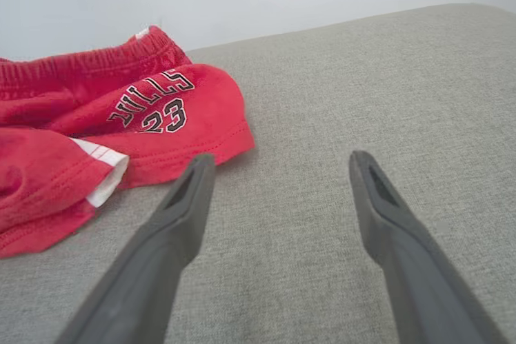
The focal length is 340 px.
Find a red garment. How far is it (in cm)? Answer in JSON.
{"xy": [1, 140], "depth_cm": 17.9}
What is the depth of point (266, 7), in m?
0.554
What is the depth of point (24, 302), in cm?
16.3
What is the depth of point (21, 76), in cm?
19.9
